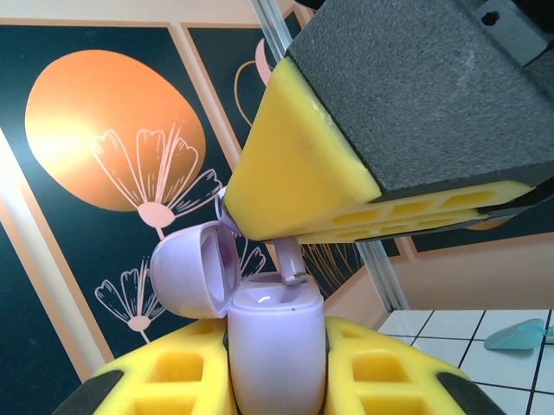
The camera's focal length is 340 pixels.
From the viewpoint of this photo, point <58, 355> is 16.2 in away.
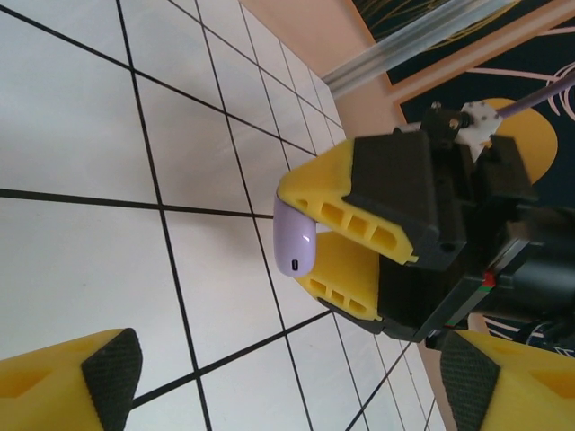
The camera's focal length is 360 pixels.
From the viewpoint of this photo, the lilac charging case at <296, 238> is 6.3 in away.
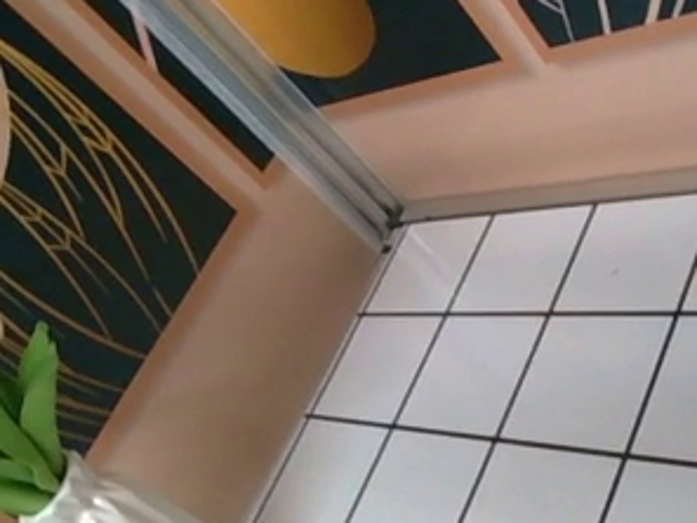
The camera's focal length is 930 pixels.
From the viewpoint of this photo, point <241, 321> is 32.0 in away.
